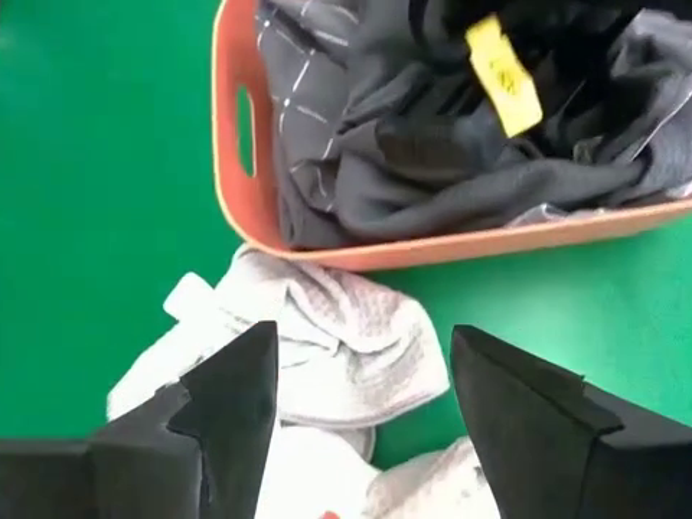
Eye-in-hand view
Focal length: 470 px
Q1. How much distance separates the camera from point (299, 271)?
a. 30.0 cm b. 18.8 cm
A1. a

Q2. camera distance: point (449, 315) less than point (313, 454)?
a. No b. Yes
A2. a

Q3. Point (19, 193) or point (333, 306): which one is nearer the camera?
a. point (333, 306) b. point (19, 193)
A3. a

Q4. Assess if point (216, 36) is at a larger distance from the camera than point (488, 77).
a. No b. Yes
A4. b

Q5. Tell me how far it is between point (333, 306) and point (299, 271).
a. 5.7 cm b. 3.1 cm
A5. b

